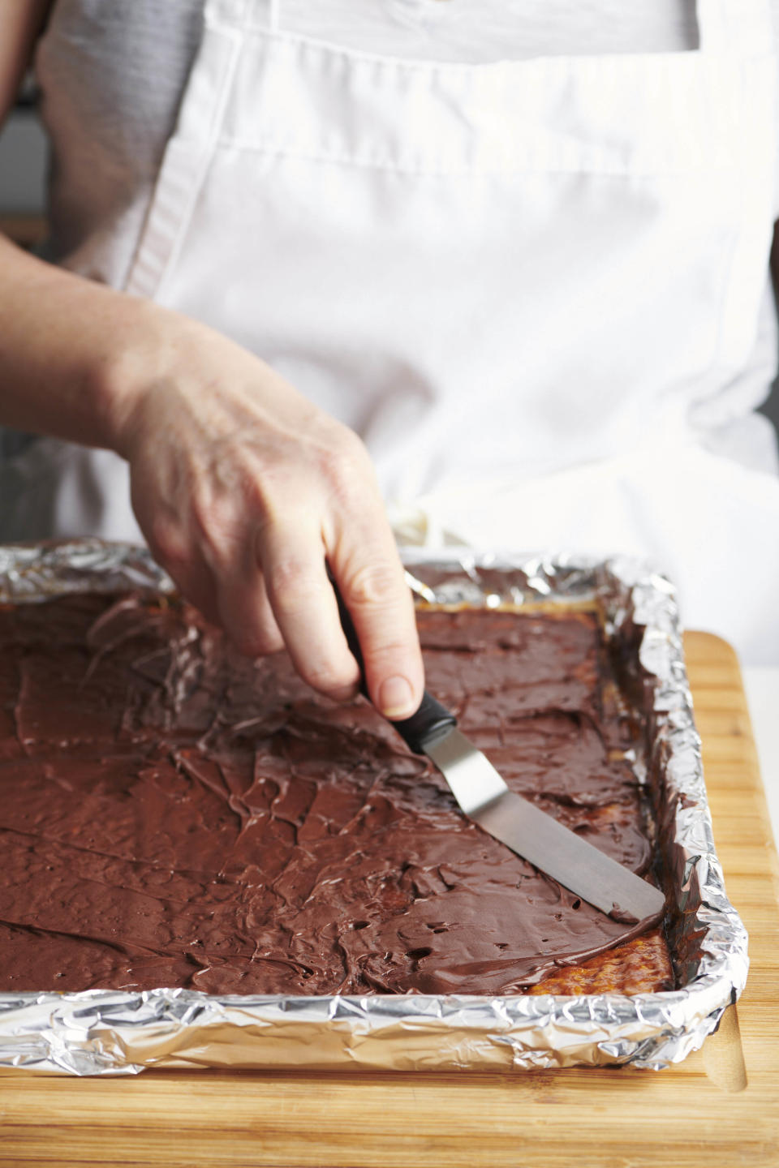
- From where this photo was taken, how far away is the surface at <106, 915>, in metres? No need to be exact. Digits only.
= 0.54
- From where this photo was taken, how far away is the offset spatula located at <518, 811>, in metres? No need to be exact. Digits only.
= 0.58
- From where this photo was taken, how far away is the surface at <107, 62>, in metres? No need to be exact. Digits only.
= 0.69
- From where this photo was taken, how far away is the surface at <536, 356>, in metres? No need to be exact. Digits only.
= 0.73
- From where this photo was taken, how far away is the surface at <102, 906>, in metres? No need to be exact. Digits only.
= 0.55
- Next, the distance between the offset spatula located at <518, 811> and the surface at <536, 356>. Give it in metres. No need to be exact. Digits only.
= 0.23
